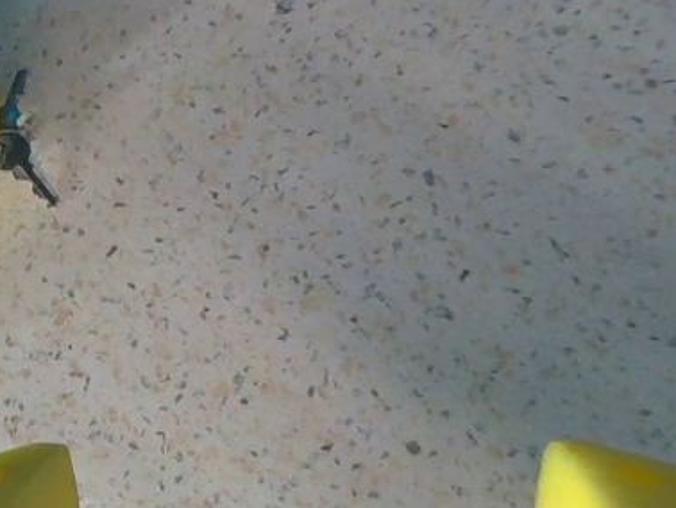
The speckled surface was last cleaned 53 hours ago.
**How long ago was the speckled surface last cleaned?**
It was last cleaned 53 hours ago.

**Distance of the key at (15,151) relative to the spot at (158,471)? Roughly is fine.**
0.11 m

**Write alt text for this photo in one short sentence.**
A pale speckled surface seen between two yellow gripper tips, with what looks like a bunch of keys at the left edge.

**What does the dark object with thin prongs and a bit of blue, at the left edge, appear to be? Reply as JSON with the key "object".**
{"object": "bunch of keys"}

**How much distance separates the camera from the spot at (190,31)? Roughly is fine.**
0.22 m

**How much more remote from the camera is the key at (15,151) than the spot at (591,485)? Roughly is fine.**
0.14 m

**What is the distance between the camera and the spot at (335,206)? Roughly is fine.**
0.20 m

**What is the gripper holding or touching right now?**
Nothing

